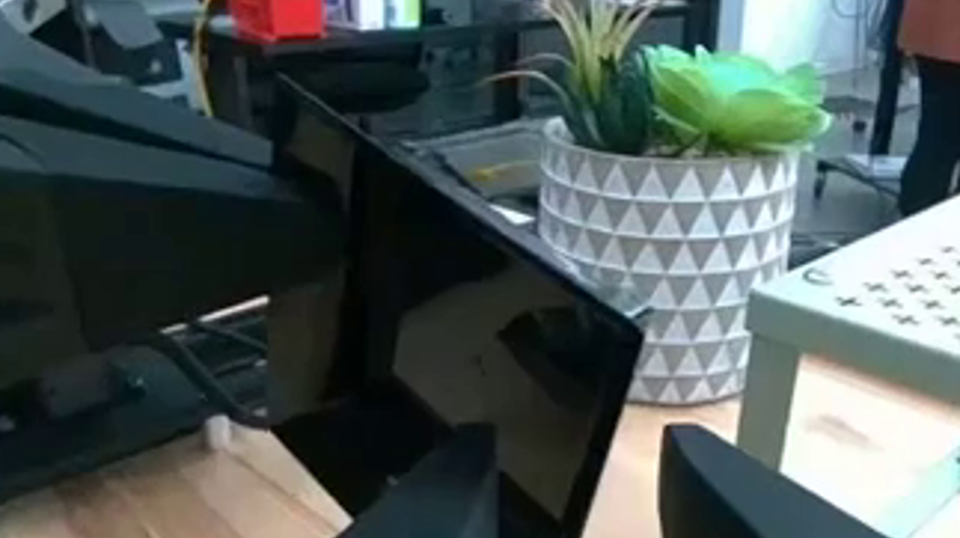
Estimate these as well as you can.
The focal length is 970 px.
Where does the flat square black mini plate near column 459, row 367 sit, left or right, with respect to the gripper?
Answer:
Left.
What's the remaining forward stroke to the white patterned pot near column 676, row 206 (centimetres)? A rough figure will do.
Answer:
33 cm.
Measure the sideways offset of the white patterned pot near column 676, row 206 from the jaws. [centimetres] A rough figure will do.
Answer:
Right: 7 cm.
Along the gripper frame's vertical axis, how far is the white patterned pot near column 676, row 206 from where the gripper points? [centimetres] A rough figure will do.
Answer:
Down: 6 cm.
